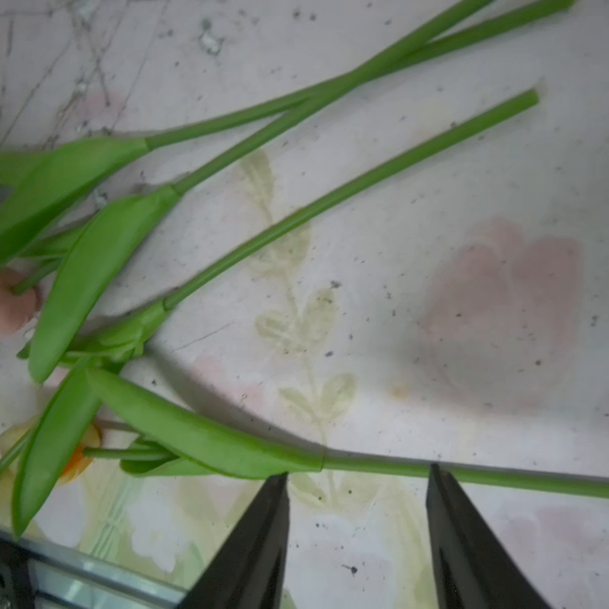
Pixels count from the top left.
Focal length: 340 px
What lateral and vertical jog brings the TCP onto the line toward the stem at (527,100)? Report lengths in inches. Answer in JSON. Use signs: + is right and up.
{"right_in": 2.2, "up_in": 3.6}
Would the gripper still be short of the stem at (527,100) after advancing 6 inches in the direction it points? Answer in JSON.
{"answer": false}
